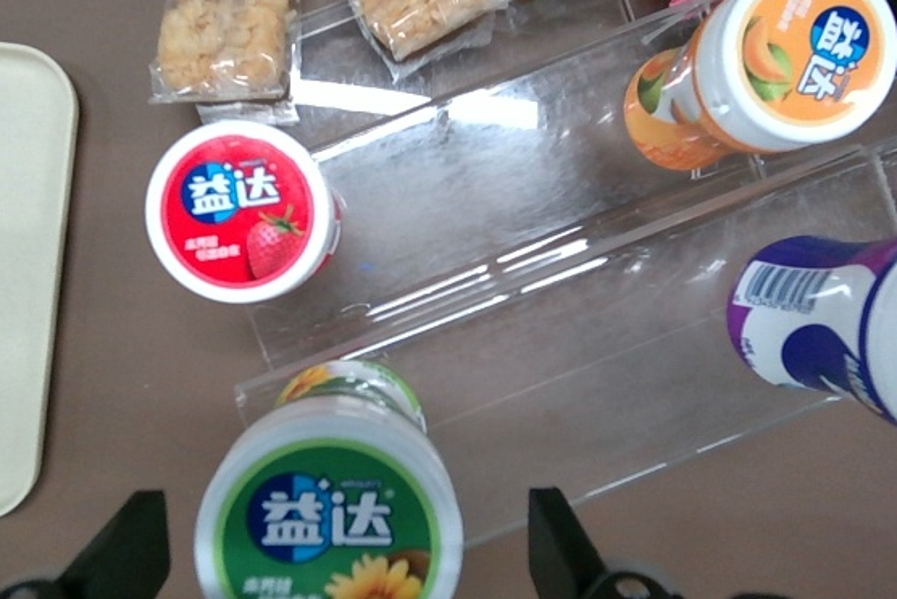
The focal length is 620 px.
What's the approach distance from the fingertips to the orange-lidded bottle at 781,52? 4.6 cm
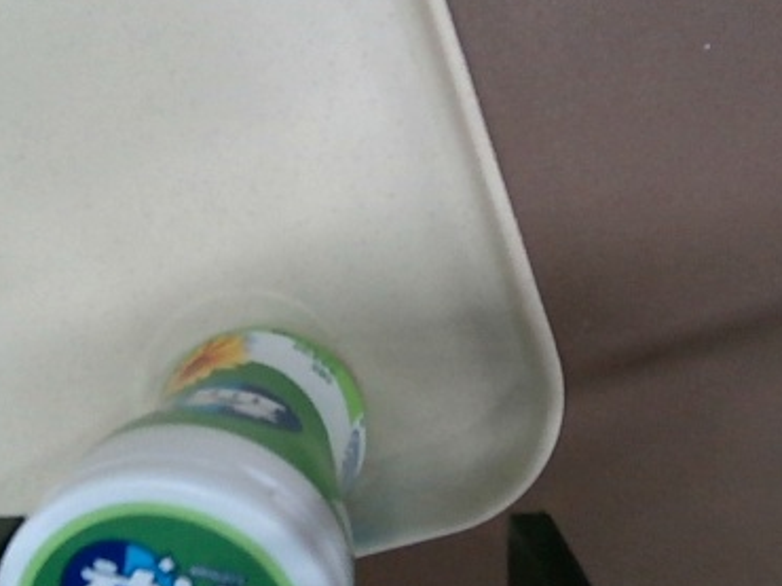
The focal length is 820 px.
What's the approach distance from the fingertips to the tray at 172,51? 4.5 cm
